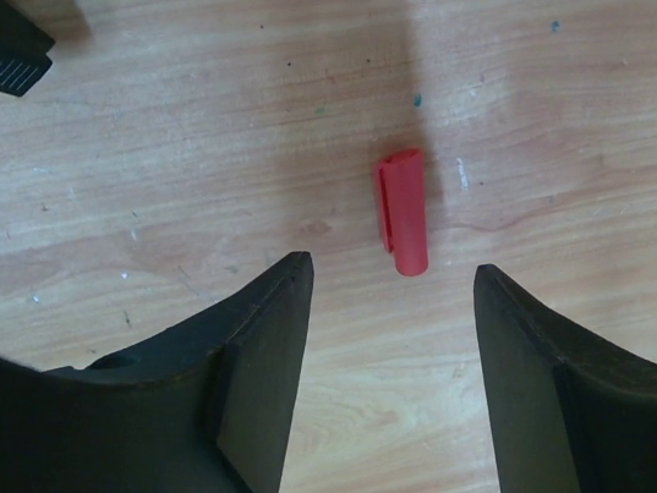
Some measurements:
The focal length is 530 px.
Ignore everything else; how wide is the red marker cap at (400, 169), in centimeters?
1.5 cm
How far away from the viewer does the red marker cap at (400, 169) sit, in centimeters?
15.9 cm
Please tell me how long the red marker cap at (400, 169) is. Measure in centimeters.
4.0 cm
